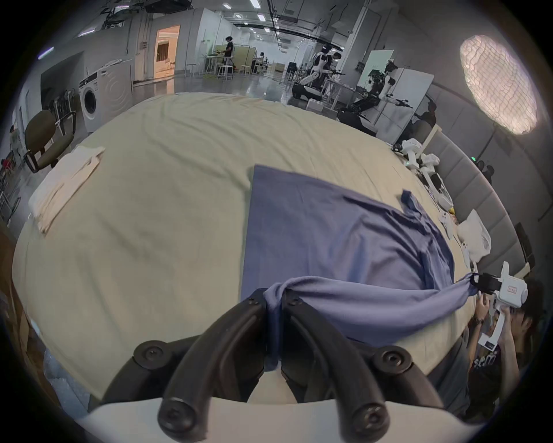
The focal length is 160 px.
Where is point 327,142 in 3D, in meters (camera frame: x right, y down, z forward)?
(0.178, -0.284, 0.520)

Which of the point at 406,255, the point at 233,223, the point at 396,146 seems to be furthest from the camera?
the point at 396,146

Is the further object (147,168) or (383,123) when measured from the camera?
(383,123)

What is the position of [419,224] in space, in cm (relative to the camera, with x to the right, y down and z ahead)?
(41.6, 0.6, 35.8)

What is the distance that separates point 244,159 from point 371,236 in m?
0.32

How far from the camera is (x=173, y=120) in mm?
400

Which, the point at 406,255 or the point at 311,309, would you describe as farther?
the point at 406,255

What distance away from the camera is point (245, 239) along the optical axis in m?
0.23

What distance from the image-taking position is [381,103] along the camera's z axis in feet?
7.93

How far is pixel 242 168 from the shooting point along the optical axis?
1.031ft

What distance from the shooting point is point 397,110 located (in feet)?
6.44

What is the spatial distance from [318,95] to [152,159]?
12.542 ft

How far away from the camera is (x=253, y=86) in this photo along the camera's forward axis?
3.23 m

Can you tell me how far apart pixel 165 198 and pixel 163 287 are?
0.15 m

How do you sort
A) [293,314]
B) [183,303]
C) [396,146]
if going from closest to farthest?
1. [293,314]
2. [183,303]
3. [396,146]

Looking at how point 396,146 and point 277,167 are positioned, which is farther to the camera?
point 396,146

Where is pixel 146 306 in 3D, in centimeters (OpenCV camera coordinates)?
(-15.8, 10.2, 13.8)

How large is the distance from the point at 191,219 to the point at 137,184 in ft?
0.50

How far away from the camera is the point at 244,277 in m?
0.20

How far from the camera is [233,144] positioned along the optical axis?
363mm

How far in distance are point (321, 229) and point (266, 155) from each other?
221mm

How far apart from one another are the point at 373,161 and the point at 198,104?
0.76 metres

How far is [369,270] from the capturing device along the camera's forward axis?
9.50 inches
